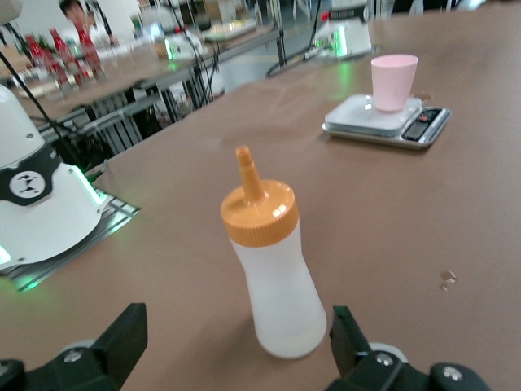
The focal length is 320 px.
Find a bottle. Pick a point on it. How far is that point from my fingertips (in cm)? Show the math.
Where the fingertips would meet: pixel (241, 311), depth ≈ 16.4 cm
Bottle: pixel (275, 274), depth ≈ 25.7 cm
Forward = object depth - fingertip depth = 25.7 - 16.4 = 9.3 cm
Right of the fingertips ≈ 2.1 cm
Down from the fingertips ≈ 0.3 cm
Straight-line distance = √(forward² + right² + down²) = √(9.3² + 2.1² + 0.3²) = 9.5 cm
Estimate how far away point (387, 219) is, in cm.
41.0
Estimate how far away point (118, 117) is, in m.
1.386
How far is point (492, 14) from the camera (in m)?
1.186
